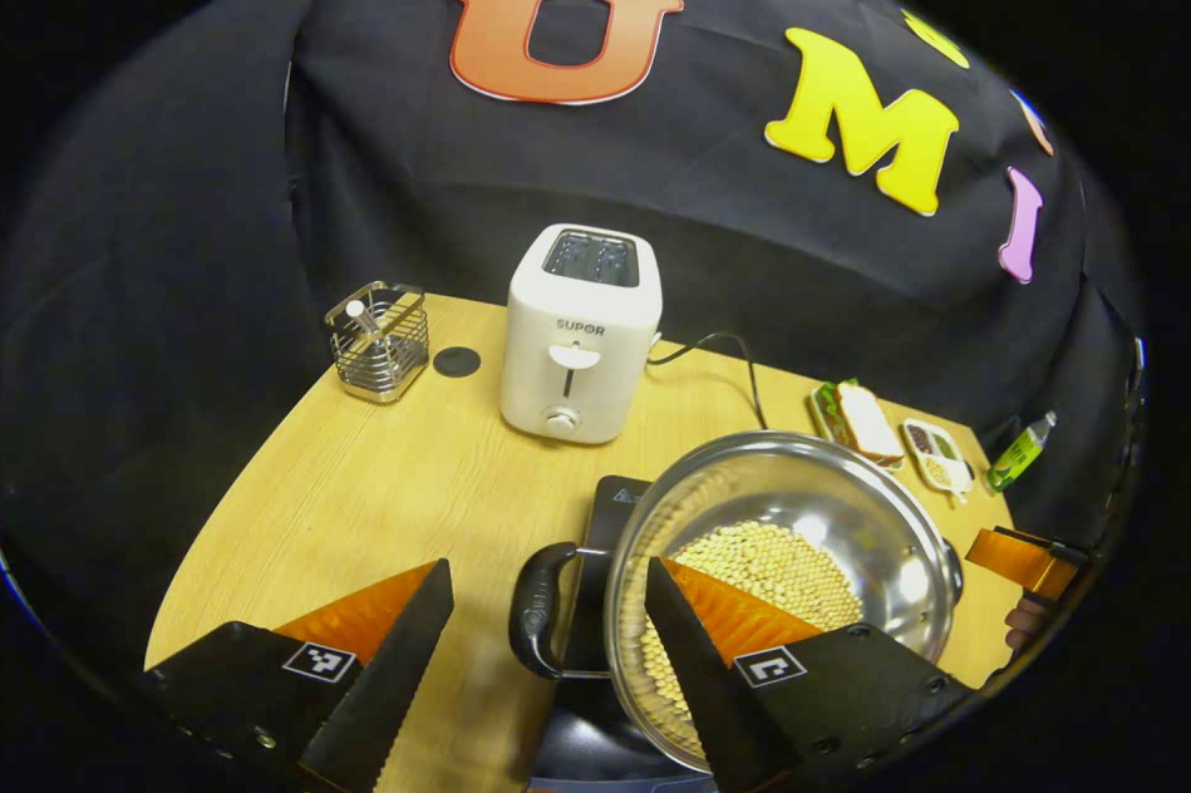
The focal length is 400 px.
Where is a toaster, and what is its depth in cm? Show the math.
Location: (584, 329)
Opposite edges: (507, 323), (650, 347)
Size in the image = √((650 − 507)² + (347 − 323)²) = 145 px
Physical size ≈ 10.7 cm
Depth = focal length × physical size / size in the image = 400 × 10.7 / 145 = 29.5 cm
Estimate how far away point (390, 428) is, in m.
0.336
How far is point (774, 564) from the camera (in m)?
0.229
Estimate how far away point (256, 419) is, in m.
0.518
